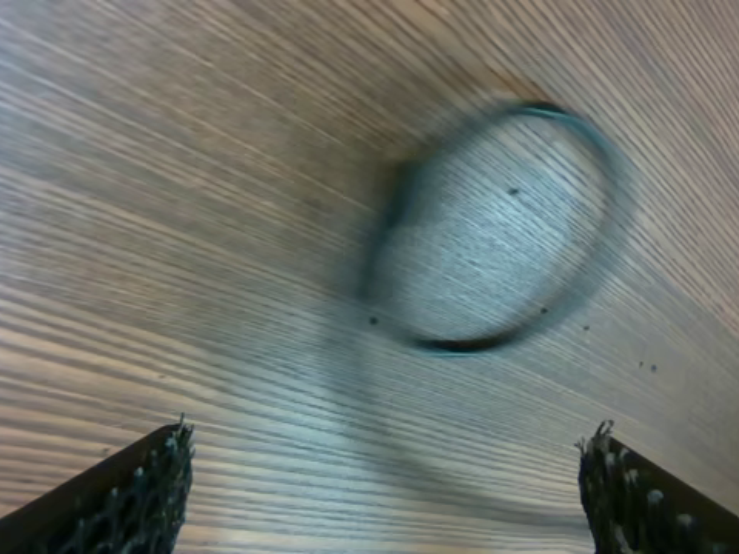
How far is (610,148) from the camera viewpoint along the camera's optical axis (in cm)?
19.7

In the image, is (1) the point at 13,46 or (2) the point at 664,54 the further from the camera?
(2) the point at 664,54

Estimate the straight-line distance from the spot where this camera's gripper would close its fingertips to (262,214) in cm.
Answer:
9.6

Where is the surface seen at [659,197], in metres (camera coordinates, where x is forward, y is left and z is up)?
(0.221, -0.133, 0.036)

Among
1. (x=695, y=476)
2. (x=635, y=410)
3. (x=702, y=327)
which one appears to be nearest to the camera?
(x=702, y=327)

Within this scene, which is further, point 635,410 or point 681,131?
point 635,410

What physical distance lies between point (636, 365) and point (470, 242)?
0.165m

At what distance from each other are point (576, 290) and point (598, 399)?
0.100 meters

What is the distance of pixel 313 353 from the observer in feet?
0.666

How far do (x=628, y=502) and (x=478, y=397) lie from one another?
0.183 metres

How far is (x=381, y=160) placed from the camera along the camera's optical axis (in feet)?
0.550

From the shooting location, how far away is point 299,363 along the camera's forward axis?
0.668ft

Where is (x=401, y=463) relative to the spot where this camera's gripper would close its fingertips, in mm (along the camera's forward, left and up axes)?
(169, -13, -65)

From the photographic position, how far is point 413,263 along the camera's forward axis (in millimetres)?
195

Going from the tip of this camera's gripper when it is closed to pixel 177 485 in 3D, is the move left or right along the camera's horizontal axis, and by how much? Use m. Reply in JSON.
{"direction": "left", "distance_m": 0.038}

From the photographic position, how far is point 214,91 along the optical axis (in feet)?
0.462

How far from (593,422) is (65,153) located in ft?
1.014

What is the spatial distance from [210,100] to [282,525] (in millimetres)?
213

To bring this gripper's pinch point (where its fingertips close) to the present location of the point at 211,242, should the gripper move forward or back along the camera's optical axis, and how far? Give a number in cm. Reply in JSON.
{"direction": "forward", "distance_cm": 6.9}

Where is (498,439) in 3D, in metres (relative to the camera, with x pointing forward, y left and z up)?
(0.283, -0.074, -0.093)

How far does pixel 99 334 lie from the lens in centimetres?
16.8

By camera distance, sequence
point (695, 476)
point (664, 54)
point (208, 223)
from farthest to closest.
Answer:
1. point (695, 476)
2. point (664, 54)
3. point (208, 223)

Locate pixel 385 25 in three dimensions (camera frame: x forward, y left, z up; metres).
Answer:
(0.145, -0.005, 0.073)

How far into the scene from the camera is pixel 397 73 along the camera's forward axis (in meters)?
0.154

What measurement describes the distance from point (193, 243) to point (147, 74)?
0.169 ft

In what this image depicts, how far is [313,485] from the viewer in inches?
9.80

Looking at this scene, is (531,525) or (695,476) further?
(695,476)
